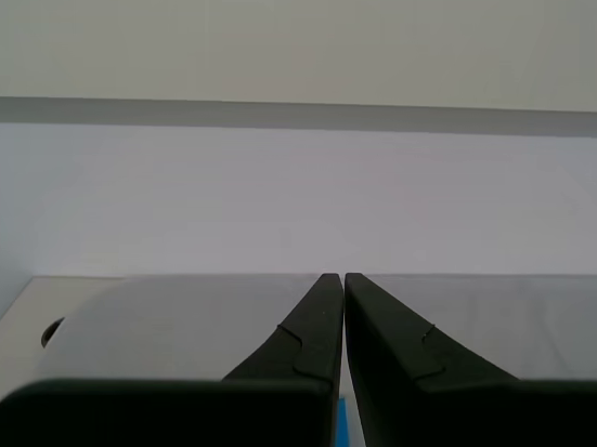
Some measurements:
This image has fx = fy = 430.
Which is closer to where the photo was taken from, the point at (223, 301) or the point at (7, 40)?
the point at (7, 40)

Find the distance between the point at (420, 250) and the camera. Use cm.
61.9 cm

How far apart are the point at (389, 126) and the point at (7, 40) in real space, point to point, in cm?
40.7 cm

